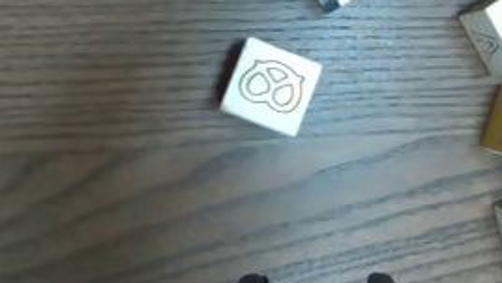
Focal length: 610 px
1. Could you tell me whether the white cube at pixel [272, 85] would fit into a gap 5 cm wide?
yes
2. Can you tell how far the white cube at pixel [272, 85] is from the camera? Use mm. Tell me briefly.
The camera sees the white cube at pixel [272, 85] at a depth of 225 mm.
